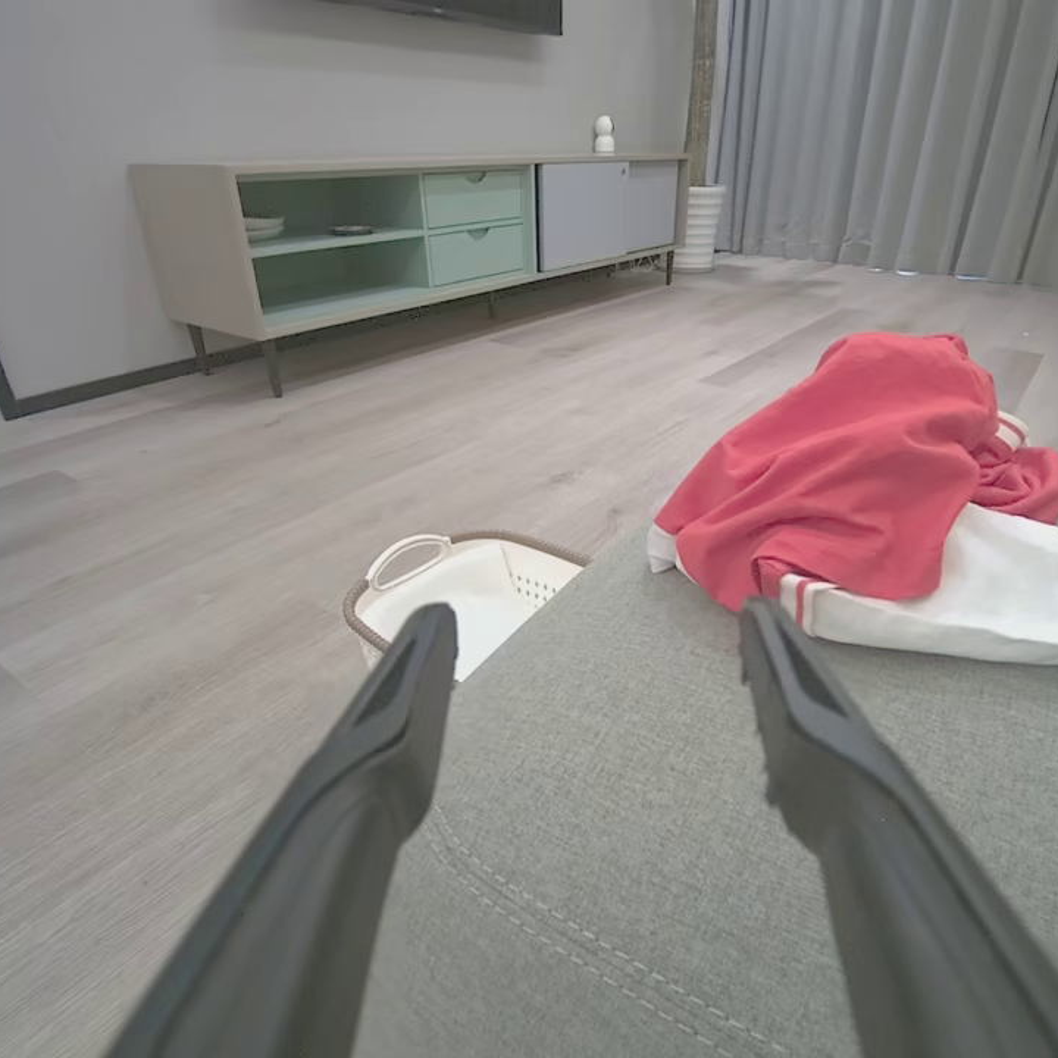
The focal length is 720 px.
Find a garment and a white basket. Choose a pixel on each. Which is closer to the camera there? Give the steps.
Garment: pixel (825, 494), depth ~ 30.1 cm
White basket: pixel (492, 575), depth ~ 84.7 cm
Depths: 30.1 < 84.7
Closer: garment
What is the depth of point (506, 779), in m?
0.27
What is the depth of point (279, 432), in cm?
156.1
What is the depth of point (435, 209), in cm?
196.8
